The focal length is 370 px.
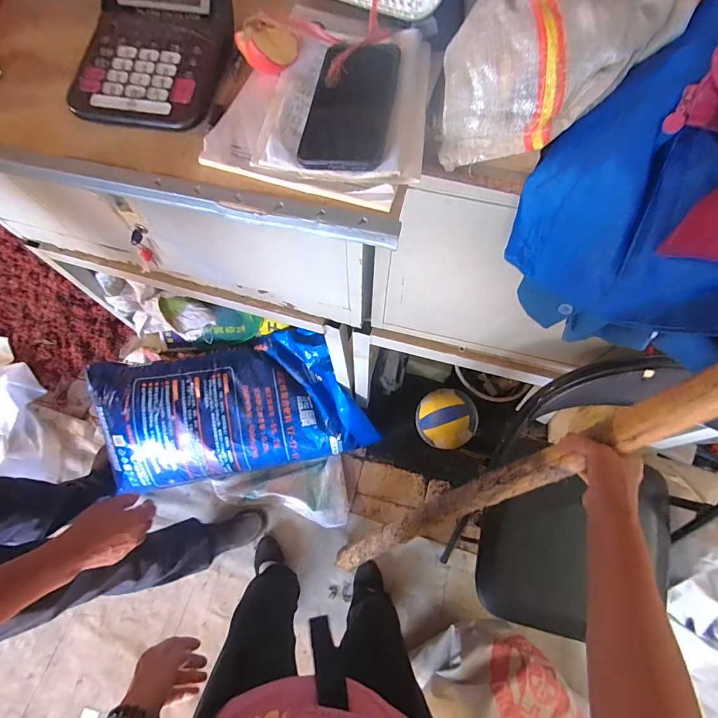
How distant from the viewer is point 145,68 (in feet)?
1.218

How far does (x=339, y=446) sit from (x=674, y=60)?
1.066 meters

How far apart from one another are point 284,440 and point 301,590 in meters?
0.460

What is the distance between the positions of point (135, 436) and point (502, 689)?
3.671ft

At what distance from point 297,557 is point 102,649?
2.022ft

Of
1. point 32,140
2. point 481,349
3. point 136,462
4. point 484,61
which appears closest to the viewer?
point 484,61

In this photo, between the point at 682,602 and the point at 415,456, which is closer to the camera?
the point at 682,602

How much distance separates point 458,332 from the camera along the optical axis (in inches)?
28.32

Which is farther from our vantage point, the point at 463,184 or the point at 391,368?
the point at 391,368

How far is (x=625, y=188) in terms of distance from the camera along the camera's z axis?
0.345m

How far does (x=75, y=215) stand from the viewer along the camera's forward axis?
2.294 ft

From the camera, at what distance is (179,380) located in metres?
1.119

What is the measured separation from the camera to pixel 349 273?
0.602m

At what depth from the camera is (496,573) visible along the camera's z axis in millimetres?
816

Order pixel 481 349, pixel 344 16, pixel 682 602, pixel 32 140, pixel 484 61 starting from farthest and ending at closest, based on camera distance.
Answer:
pixel 682 602 > pixel 481 349 > pixel 344 16 > pixel 32 140 > pixel 484 61

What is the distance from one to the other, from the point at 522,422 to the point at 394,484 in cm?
68.5

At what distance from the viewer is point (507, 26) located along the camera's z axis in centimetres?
31.7

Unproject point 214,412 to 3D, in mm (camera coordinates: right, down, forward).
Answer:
(-438, 162, 1111)

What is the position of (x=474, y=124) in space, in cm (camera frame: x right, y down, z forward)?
(11.2, -22.7, 35.5)

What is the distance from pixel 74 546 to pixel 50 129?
1.644 ft

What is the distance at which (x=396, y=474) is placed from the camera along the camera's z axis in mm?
1257

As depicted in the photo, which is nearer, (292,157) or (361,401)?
(292,157)

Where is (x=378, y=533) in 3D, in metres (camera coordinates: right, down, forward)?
(0.049, 0.444, 0.934)
